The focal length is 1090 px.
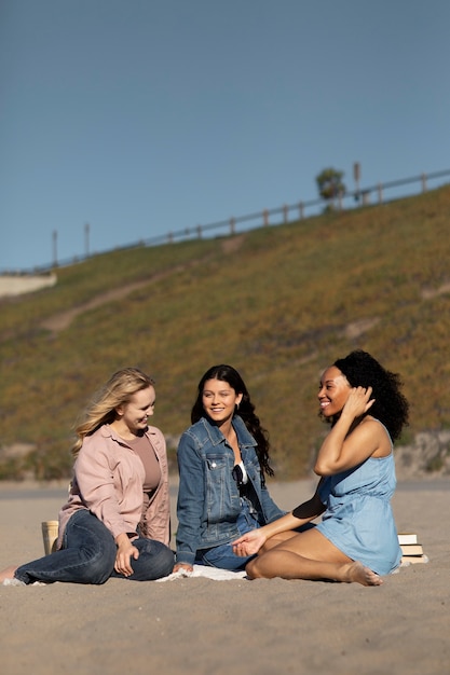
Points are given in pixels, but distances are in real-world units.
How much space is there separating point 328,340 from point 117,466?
29.5 meters

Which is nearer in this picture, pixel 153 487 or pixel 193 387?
pixel 153 487

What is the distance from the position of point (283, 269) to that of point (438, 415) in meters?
25.9

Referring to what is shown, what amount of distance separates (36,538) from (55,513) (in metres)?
3.83

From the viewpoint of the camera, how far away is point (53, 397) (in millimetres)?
40938

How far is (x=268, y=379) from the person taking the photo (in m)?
33.4

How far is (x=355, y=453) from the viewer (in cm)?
675

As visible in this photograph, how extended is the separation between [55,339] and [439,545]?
44298 millimetres

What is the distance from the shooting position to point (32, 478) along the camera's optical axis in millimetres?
25281

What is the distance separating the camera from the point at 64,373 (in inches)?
1738

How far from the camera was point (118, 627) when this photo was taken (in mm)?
5492

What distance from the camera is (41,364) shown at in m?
47.4

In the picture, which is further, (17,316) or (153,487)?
(17,316)

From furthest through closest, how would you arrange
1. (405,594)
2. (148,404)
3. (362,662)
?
(148,404) → (405,594) → (362,662)

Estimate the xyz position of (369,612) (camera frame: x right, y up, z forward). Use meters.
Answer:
(0.74, -1.41, 5.57)

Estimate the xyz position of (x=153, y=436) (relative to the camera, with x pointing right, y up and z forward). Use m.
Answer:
(-0.49, -0.68, 7.53)

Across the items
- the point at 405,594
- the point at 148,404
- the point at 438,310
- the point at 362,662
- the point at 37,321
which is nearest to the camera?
the point at 362,662

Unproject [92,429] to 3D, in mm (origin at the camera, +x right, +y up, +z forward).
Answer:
(-894, -621, 7316)

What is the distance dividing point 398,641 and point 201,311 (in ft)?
140

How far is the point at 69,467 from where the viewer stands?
2450cm

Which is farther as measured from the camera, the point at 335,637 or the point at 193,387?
the point at 193,387

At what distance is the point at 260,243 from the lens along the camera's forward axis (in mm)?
59375

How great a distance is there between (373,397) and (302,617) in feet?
6.47
